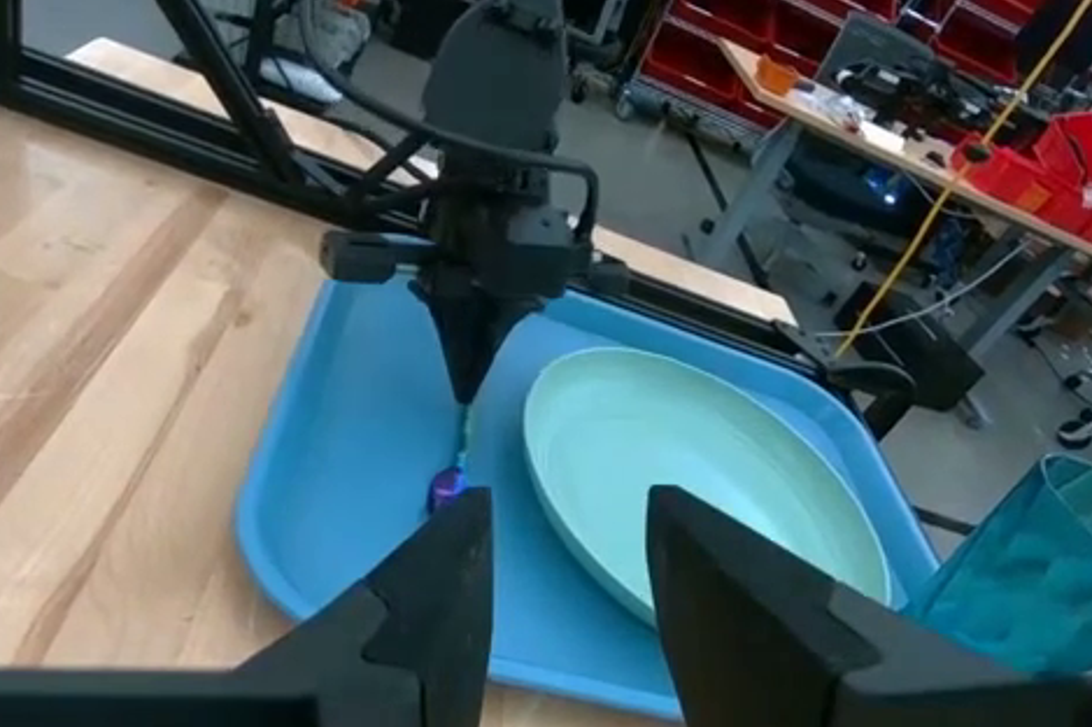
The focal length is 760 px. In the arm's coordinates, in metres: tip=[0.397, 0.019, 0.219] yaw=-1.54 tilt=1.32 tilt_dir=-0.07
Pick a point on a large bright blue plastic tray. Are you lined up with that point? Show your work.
Large bright blue plastic tray: at (359, 432)
Going straight down, the gripper lands: below the picture
Error right in the picture ≈ -0.014 m
Error up in the picture ≈ 0.247 m
Picture right, in the arm's axes = (cos(yaw), sin(yaw)) = (cos(-1.54), sin(-1.54)) = (0.031, -1.000)
Picture up, in the arm's axes = (-sin(yaw), cos(yaw)) = (1.000, 0.031)
Move = error right * picture right + error up * picture up = -0.014 * (0.031, -1.000) + 0.247 * (1.000, 0.031) = (0.247, 0.022) m
Goal = tip + move = (0.397, 0.019) + (0.247, 0.022) = (0.644, 0.041) m
Length of the move = sqrt(0.247^2 + 0.022^2) = 0.248 m
Lined up (within 0.02 m)? 0.248 >= 0.02, so no
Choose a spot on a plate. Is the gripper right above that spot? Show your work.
Plate: at (639, 425)
Going straight down, the gripper lands: below the picture
Error right in the picture ≈ 0.168 m
Error up in the picture ≈ 0.325 m
Picture right, in the arm's axes = (cos(yaw), sin(yaw)) = (cos(-1.54), sin(-1.54)) = (0.031, -1.000)
Picture up, in the arm's axes = (-sin(yaw), cos(yaw)) = (1.000, 0.031)
Move = error right * picture right + error up * picture up = 0.168 * (0.031, -1.000) + 0.325 * (1.000, 0.031) = (0.330, -0.158) m
Goal = tip + move = (0.397, 0.019) + (0.330, -0.158) = (0.727, -0.139) m
Length of the move = sqrt(0.330^2 + (-0.158)^2) = 0.366 m
Lined up (within 0.02 m)? 0.366 >= 0.02, so no
